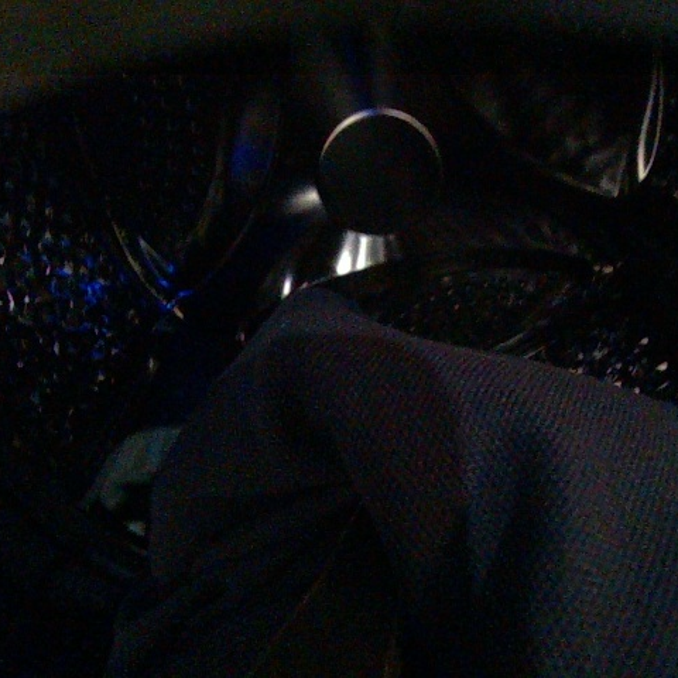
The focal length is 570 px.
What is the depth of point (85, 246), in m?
0.412
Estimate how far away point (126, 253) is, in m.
0.459
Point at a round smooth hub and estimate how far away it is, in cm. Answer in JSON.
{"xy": [377, 170], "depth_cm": 48.8}
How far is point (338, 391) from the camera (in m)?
0.083
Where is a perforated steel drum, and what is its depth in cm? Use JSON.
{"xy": [43, 270], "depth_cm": 36.9}
